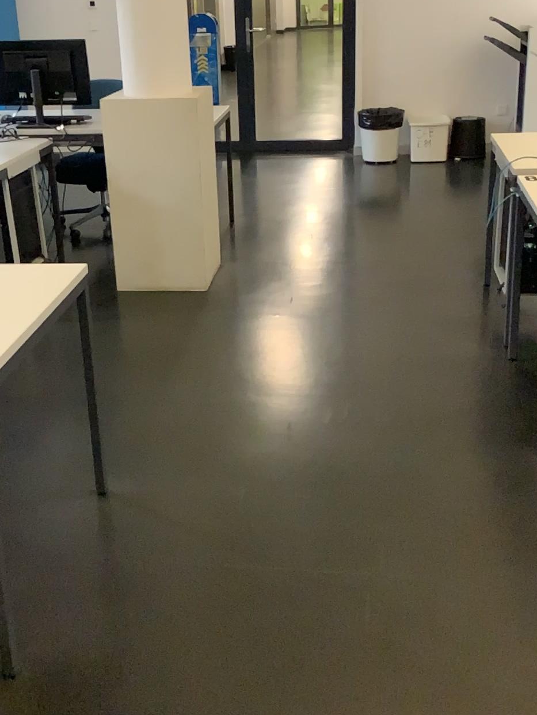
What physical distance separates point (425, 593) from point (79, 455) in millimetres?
1248

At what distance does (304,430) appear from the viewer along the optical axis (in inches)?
125

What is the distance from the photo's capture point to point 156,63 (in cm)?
424

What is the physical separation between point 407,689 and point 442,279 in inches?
111

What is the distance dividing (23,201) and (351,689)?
3139 mm

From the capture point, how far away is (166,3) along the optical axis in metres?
4.17

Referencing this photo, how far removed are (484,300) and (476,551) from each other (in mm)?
1886

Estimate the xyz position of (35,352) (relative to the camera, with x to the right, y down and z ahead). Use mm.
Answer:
(-985, -20, 3871)

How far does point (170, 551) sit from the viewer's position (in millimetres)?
2539

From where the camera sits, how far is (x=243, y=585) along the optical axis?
240 cm

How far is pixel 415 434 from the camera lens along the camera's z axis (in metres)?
3.12

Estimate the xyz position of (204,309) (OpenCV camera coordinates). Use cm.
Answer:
(-30, -23, 429)

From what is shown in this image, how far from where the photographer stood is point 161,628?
7.37 ft

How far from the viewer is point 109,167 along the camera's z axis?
4397 millimetres

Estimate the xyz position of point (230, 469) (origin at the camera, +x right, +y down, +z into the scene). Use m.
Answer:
(-0.12, 0.35, 2.94)

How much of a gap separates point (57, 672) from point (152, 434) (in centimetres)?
114

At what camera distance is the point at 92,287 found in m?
4.47

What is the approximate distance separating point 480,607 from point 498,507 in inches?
17.9
